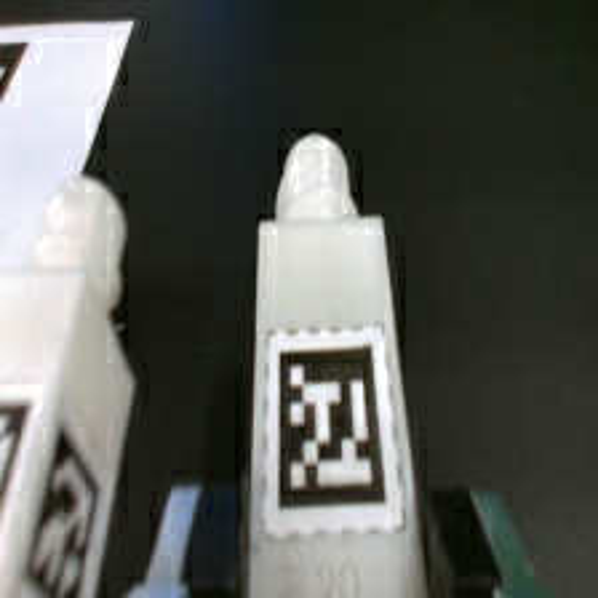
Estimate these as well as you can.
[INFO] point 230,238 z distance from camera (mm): 148
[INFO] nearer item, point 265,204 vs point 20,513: point 20,513
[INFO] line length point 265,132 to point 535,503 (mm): 117
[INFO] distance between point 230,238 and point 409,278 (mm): 62
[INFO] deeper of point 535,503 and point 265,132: point 265,132
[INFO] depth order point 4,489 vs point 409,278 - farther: point 409,278
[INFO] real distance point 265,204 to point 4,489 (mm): 93
